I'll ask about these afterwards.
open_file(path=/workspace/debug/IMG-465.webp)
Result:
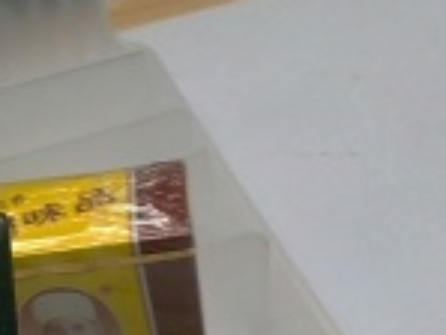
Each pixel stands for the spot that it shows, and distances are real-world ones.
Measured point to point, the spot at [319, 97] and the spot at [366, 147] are 0.050 m apart.
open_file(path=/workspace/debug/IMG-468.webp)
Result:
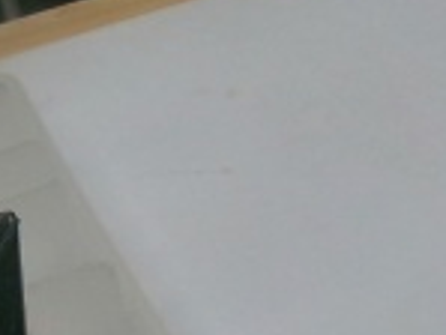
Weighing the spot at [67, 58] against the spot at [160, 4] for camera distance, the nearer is the spot at [67, 58].
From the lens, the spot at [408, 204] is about 0.310 m away.
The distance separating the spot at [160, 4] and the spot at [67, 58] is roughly 0.113 m.
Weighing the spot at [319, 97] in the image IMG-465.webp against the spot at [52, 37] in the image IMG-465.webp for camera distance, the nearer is the spot at [52, 37] in the image IMG-465.webp.
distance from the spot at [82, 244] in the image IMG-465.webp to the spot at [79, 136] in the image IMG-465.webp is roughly 0.175 m
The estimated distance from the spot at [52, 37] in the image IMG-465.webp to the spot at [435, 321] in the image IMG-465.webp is 0.215 m.
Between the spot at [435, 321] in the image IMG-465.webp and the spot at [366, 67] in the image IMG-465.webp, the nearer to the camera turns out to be the spot at [435, 321] in the image IMG-465.webp.
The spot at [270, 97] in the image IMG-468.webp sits 0.383 m from the camera.
